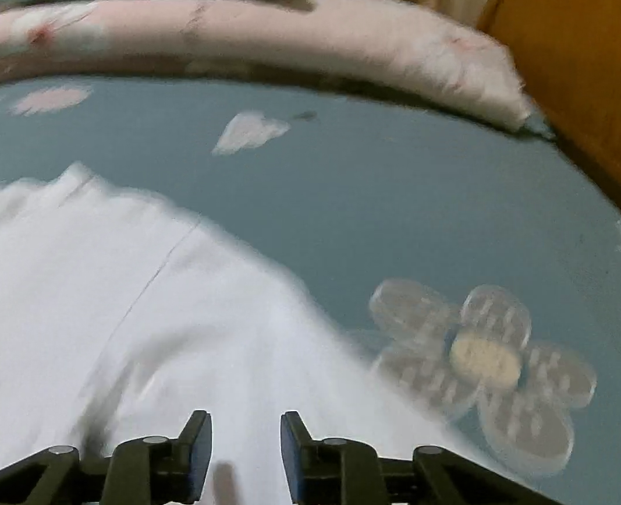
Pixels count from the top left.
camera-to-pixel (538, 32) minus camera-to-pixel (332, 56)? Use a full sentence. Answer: Seen from the camera, pixel (538, 32) lies further off than pixel (332, 56) by about 16.8 cm.
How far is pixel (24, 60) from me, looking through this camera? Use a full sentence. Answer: The z-distance from the camera to pixel (24, 60) is 69.9 cm.
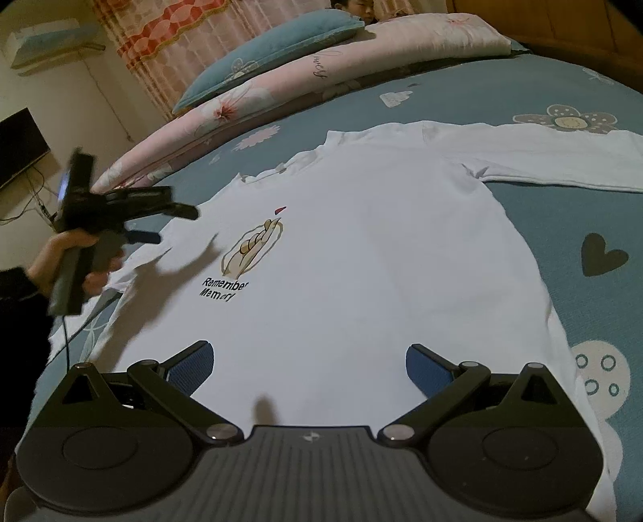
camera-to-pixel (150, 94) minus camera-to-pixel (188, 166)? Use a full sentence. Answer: Seen from the camera, pixel (150, 94) lies further off than pixel (188, 166) by about 117.7 cm.
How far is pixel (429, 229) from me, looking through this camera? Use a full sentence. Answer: The z-distance from the camera to pixel (429, 229) is 20.6 cm.
